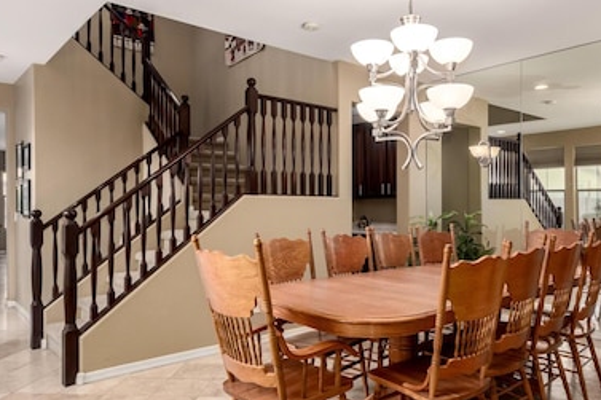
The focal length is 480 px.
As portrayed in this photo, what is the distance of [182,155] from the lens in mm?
4083

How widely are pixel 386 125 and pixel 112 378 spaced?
2.66 meters

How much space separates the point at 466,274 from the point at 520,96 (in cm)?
405

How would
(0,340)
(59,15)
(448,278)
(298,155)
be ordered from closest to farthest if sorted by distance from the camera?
(448,278)
(59,15)
(0,340)
(298,155)

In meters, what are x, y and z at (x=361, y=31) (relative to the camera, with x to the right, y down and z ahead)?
(0.54, -1.47, 4.18)

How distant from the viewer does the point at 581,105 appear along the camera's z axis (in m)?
5.07

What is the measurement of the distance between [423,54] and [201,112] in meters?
5.36

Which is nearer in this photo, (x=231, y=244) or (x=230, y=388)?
(x=230, y=388)

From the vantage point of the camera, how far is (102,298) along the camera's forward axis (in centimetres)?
479

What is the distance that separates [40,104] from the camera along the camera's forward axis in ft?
17.5

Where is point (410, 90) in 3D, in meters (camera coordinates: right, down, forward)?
(0.69, -0.68, 2.95)

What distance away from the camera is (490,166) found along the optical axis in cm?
560

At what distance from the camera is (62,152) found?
5.49m

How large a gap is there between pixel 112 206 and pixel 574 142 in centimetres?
465

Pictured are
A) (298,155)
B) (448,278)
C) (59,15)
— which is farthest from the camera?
(298,155)

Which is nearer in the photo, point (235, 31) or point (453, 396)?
point (453, 396)

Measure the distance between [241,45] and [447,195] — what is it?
3.46 meters

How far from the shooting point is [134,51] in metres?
6.62

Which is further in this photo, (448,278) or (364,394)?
(364,394)

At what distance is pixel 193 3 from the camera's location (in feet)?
12.0

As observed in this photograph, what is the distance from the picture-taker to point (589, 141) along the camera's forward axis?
4923 millimetres

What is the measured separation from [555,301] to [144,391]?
2694 mm

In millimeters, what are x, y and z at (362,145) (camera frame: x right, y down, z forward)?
(972, -833, 7387)
